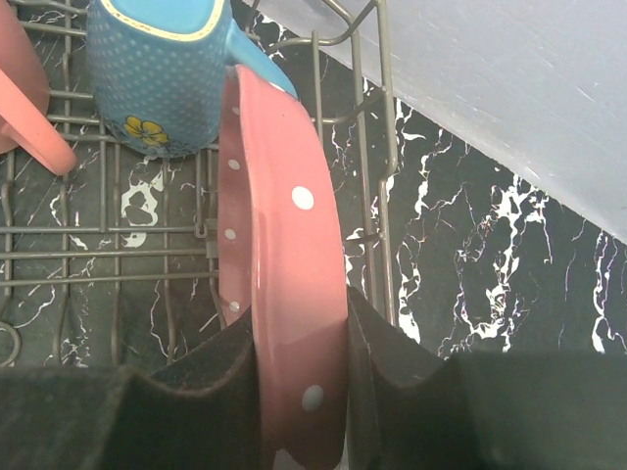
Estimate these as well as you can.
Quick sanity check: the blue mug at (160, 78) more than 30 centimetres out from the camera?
no
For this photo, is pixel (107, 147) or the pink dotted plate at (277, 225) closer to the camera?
pink dotted plate at (277, 225)
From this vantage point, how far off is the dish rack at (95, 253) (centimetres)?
25.7
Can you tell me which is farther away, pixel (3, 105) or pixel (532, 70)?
pixel (532, 70)
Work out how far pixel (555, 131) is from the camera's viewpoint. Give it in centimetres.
34.5
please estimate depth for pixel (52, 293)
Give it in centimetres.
25.1
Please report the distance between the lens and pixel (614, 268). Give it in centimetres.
43.5
